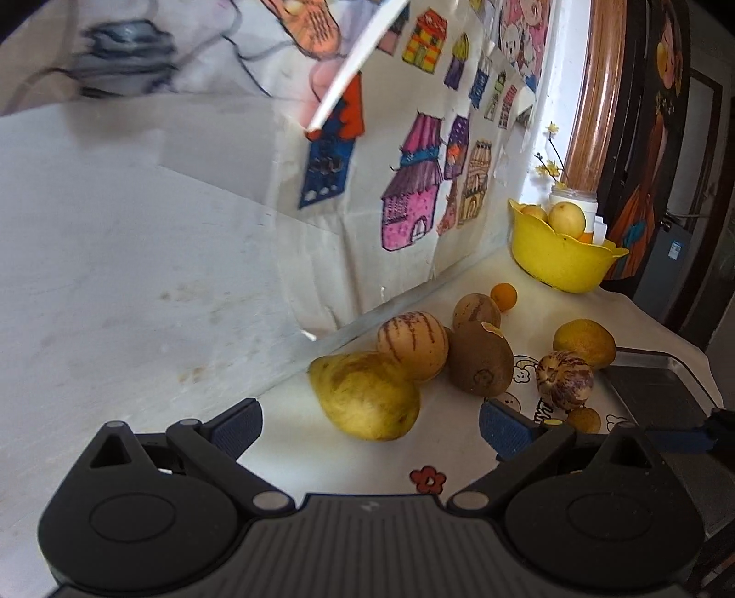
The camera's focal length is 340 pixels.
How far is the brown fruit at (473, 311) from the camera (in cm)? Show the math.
Real span ≈ 4.4 cm
Opposite edges: (453, 313), (499, 309)
Span in the image = sqrt((499 - 453)^2 + (313 - 309)^2) = 46 px
Distance from the camera = focal length * real span / span in the image = 340 * 4.4 / 46 = 32.5 cm
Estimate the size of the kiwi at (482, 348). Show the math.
Real span ≈ 5.5 cm
Opposite edges: (476, 395), (486, 322)
Span in the image = sqrt((486 - 476)^2 + (395 - 322)^2) = 74 px
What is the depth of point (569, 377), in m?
0.230
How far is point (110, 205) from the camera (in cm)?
9.4
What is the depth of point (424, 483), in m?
0.179
